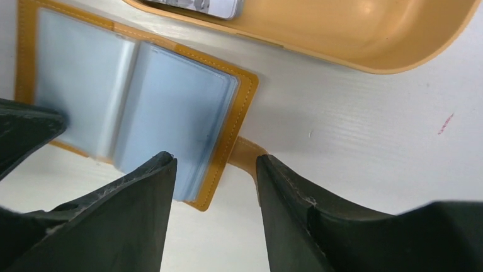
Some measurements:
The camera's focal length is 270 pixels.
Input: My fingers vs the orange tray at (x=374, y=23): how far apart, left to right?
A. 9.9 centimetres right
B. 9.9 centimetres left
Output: A
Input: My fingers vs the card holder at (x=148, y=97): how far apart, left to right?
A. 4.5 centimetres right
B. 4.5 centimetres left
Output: B
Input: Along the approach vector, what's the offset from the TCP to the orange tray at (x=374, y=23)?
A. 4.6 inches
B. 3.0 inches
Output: B
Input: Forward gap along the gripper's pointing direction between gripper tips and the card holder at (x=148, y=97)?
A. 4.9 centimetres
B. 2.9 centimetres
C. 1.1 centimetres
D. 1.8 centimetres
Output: A
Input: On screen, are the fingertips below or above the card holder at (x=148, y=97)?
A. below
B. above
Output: A
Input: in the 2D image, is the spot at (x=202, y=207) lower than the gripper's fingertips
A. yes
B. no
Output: A
